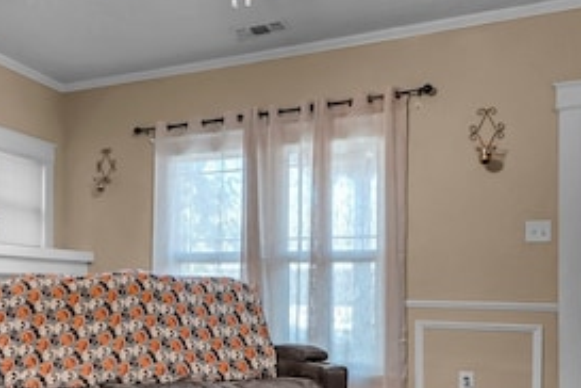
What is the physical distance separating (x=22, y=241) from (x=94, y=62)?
4.50ft

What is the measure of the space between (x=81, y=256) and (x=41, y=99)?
1.23m

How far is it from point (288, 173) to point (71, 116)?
1832mm

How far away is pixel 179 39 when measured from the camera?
159 inches

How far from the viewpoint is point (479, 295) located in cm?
386

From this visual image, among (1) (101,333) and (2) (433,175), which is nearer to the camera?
(1) (101,333)

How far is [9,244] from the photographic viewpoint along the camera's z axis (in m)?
3.84

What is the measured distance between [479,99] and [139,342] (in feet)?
7.90

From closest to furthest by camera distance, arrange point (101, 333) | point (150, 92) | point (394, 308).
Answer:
1. point (101, 333)
2. point (394, 308)
3. point (150, 92)

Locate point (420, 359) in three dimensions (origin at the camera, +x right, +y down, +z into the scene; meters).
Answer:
(0.75, 1.00, 3.87)

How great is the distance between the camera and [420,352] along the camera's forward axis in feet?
12.7

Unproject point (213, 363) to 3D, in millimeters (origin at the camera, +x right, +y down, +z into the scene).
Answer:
(-441, 977, 3465)

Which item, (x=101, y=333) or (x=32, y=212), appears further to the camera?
(x=32, y=212)

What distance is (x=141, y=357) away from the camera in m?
3.29

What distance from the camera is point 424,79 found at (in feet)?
13.5

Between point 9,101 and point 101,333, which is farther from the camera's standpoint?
point 9,101

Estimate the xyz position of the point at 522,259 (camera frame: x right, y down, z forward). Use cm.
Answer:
(124, 40, 384)

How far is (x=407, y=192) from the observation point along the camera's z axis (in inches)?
159

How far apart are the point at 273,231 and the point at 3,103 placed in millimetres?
2060

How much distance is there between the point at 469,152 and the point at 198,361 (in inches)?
78.0

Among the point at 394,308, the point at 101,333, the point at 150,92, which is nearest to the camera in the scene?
the point at 101,333

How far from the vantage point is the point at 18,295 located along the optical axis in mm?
3099

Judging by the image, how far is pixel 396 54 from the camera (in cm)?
419
